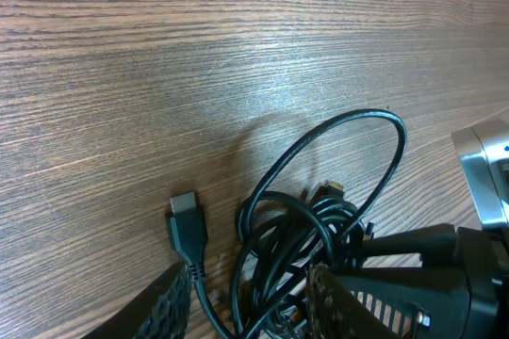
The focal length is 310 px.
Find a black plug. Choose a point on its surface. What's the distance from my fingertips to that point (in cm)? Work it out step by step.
Where the fingertips would meet: pixel (250, 278), depth: about 9.5 cm
Black plug: pixel (187, 224), depth: about 16.9 cm
Forward = object depth - fingertip depth = 16.9 - 9.5 = 7.4 cm
Right of the fingertips: about -3.6 cm
Down from the fingertips: about -0.4 cm
Distance = sqrt(forward^2 + right^2 + down^2) = sqrt(7.4^2 + (-3.6)^2 + (-0.4)^2) = 8.2 cm
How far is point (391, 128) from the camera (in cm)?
28.7
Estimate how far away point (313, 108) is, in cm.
22.3
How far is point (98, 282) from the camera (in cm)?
15.3
